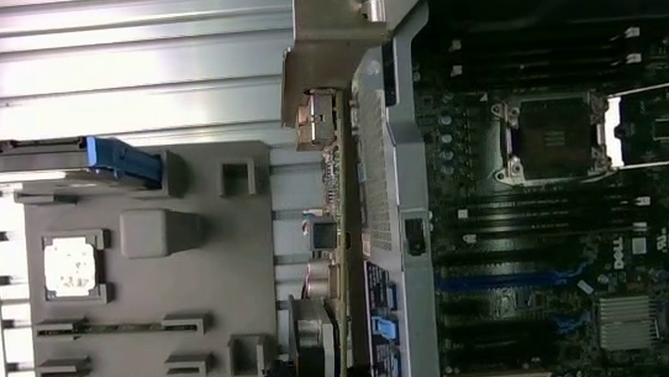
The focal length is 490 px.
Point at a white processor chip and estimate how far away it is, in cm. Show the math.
Location: (68, 256)
Opposite edges: (70, 237), (70, 296)
Apparent size = 296 - 237 = 59 px
Real size ≈ 5.0 cm
Depth = focal length * real size / apparent size = 490 * 5.0 / 59 = 41.5 cm
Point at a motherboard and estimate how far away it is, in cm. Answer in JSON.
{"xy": [557, 231], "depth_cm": 40.5}
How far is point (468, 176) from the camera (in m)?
0.40
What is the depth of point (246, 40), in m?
0.42
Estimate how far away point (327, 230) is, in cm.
16.0
